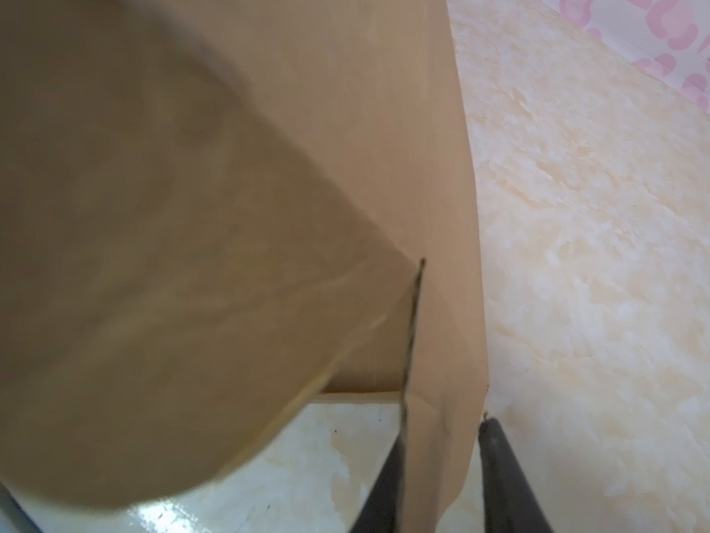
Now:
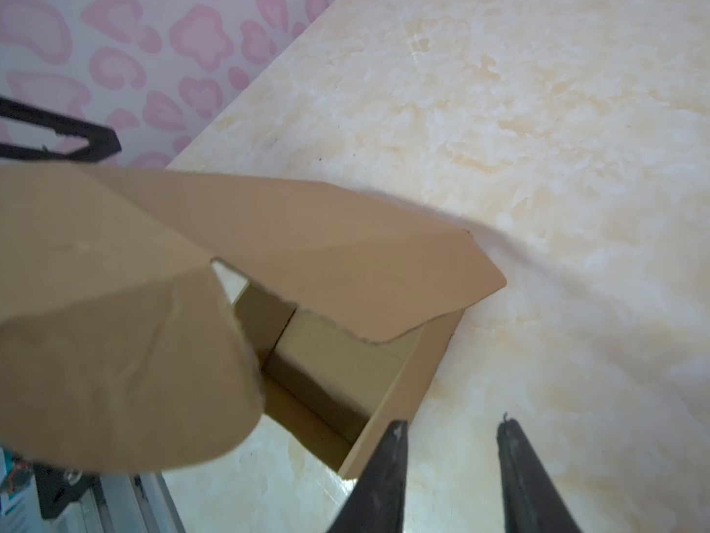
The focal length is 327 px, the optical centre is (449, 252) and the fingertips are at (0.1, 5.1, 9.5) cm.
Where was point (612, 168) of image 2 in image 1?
[627, 236]
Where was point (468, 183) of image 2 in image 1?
[515, 211]
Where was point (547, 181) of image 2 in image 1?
[582, 232]
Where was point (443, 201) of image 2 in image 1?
[492, 223]
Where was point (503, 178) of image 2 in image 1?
[547, 217]
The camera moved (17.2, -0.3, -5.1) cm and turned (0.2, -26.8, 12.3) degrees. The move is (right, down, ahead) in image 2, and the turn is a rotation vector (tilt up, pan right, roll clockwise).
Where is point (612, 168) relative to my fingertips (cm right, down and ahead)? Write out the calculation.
Match in image 1: (627, 236)
Lens distortion: small
Without the rotation = (627, 236) rotated by (-0.2, 26.8, -12.3) degrees = (906, 149)
Disparity in x = 906 - 612 = 294 px
Pixels from centre = 906 - 449 = 457 px
Depth = (focal length · move right - pixels from centre · move ahead) / disparity = (327 · 17.2 - 457 · (-5.1)) / 294 = (5624.4 - (-2330.7)) / 294 = 7955.1 / 294 = 27.1 cm
Right of the camera ≈ 13.6 cm
Down from the camera ≈ -6.4 cm
Offset = (right, down, depth) - fingertips = (13.6, -6.4, 27.1) - (0.1, 5.1, 9.5) = (13.5, -11.5, 17.6) cm
Between the fingers? no
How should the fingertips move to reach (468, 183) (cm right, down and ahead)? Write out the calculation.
Match in image 1: (515, 211)
Lens distortion: small
Without the rotation = (515, 211) rotated by (-0.2, 26.8, -12.3) degrees = (691, 167)
Disparity in x = 691 - 468 = 223 px
Pixels from centre = 691 - 449 = 242 px
Depth = (focal length · move right - pixels from centre · move ahead) / disparity = (327 · 17.2 - 242 · (-5.1)) / 223 = (5624.4 - (-1234.2)) / 223 = 6858.6 / 223 = 30.8 cm
Right of the camera ≈ 1.8 cm
Down from the camera ≈ -6.0 cm
Offset = (right, down, depth) - fingertips = (1.8, -6.0, 30.8) - (0.1, 5.1, 9.5) = (1.7, -11.1, 21.3) cm
Between the fingers? no
